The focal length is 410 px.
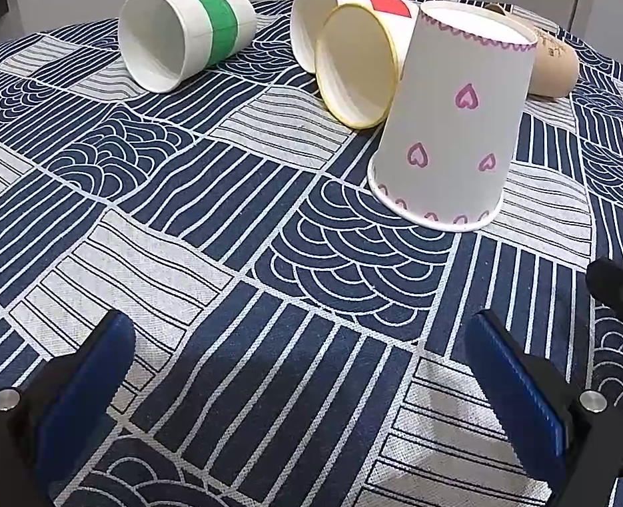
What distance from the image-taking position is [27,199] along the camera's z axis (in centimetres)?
18.0

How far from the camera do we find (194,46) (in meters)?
0.230

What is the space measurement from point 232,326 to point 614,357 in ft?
0.533

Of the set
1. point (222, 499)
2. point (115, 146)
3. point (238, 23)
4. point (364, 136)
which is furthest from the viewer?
point (238, 23)

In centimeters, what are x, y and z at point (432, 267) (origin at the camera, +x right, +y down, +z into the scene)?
(5.2, 0.7, 17.2)

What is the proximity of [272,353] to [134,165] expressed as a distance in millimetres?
132

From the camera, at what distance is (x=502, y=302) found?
16.0 centimetres

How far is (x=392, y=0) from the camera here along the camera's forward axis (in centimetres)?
26.3

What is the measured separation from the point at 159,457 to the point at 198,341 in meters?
0.045

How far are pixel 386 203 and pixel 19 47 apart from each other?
417mm

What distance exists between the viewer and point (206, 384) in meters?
0.131

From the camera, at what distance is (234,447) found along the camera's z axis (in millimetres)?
118

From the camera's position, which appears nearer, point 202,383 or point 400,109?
point 202,383

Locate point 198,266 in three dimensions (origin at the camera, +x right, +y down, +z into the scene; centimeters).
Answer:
(-4.6, 0.6, 16.3)

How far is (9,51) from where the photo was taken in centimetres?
31.0

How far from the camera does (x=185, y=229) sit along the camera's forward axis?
0.175 meters

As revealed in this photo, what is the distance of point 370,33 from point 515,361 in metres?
0.186

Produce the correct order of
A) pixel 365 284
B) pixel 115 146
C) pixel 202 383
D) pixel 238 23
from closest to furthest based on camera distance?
1. pixel 202 383
2. pixel 365 284
3. pixel 115 146
4. pixel 238 23

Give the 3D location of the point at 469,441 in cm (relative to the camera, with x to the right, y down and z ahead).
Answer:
(5.3, 6.5, 12.2)

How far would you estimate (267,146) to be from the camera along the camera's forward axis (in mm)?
221

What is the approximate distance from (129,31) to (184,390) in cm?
24.9

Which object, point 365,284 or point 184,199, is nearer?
point 365,284

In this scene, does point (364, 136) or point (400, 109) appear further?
point (364, 136)
